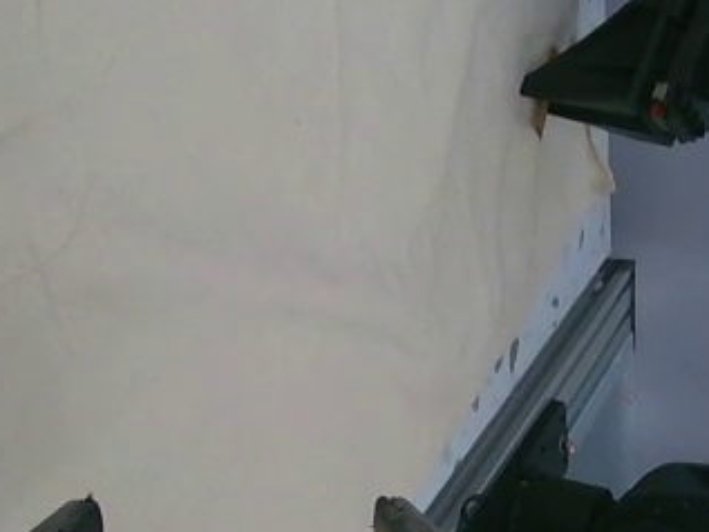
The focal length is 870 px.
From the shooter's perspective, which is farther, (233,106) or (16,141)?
(233,106)

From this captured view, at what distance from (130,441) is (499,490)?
0.36 metres

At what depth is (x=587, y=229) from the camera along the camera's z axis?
0.72m

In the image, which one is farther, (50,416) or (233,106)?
(233,106)

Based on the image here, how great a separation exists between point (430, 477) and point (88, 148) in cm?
32.0

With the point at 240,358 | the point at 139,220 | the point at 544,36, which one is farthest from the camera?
the point at 544,36

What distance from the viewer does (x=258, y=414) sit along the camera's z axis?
0.37 metres

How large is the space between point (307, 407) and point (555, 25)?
1.120 ft

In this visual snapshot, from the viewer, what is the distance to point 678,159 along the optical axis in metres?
0.76

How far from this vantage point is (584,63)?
54.8 cm

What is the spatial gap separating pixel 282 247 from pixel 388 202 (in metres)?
0.09

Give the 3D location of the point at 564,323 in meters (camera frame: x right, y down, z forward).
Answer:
(0.169, 0.047, 0.720)

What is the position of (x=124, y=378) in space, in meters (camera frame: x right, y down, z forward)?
(-0.081, 0.039, 0.298)

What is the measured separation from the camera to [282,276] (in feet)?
1.22

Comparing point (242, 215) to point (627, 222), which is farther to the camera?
point (627, 222)

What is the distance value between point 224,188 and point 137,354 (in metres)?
0.07

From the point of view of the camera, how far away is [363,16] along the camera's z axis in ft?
1.33

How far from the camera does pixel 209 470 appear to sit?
34.1cm

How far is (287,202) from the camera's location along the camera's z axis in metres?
0.37

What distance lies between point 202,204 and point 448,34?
8.29 inches

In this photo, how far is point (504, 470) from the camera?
0.61 m

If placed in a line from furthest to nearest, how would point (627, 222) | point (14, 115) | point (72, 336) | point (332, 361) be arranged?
point (627, 222) > point (332, 361) > point (72, 336) > point (14, 115)

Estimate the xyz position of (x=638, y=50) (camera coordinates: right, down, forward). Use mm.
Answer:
(162, -123, 531)
